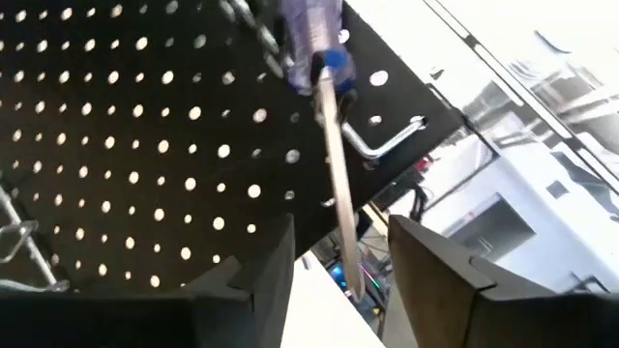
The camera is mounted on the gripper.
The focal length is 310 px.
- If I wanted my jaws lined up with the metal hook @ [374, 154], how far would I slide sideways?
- right 1.7 centimeters
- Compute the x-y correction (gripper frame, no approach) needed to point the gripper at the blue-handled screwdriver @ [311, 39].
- left 1.2 centimeters, up 6.3 centimeters
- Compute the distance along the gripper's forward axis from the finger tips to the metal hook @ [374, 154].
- roughly 4.3 centimeters
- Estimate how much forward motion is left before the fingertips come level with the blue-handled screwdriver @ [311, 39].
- roughly 4.9 centimeters
